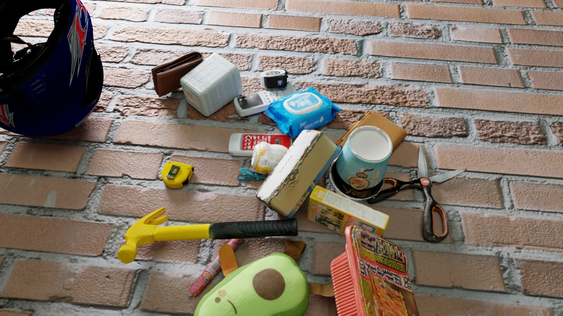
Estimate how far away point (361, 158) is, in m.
0.700
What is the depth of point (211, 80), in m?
0.887
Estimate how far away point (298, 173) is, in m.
0.726
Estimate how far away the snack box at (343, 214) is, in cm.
72.9
